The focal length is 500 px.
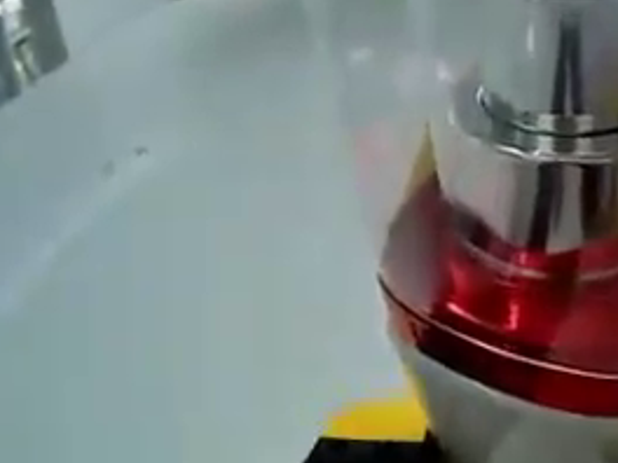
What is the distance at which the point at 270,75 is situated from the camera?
0.462 metres

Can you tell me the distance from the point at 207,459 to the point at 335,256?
0.390ft

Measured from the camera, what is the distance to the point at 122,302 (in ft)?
0.898

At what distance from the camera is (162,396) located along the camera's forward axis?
217 millimetres

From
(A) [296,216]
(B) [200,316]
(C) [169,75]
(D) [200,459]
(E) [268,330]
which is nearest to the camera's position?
(D) [200,459]

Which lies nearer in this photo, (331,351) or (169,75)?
(331,351)

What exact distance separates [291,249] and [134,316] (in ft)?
0.323

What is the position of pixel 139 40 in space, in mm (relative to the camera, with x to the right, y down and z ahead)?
(-303, -283, 742)

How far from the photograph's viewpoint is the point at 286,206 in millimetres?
294

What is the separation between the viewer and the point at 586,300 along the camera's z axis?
4.8 centimetres

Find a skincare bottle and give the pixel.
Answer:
[553, 192]

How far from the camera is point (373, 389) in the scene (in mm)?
189

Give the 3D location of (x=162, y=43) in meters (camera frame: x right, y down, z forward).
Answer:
(-0.237, -0.255, 0.680)

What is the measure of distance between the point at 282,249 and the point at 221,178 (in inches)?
3.81

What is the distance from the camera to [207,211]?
0.315 m

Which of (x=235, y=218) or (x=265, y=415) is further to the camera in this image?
(x=235, y=218)

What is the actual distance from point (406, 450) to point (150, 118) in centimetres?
44.0

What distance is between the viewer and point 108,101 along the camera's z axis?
0.548m
